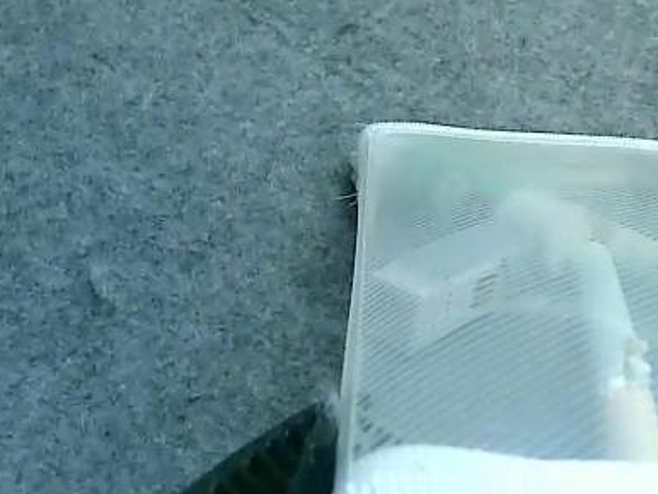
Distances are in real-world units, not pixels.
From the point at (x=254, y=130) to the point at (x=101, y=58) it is 68 mm.
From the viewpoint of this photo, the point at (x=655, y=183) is 254 mm away.
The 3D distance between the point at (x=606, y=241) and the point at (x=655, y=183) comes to 28 mm.
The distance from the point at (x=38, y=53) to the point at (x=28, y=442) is 149 mm.
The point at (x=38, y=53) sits 313 mm from the camera.
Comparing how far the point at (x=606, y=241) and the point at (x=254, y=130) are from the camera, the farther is the point at (x=254, y=130).
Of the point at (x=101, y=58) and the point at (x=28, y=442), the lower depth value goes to the point at (x=28, y=442).
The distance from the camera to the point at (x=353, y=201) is 280 mm.
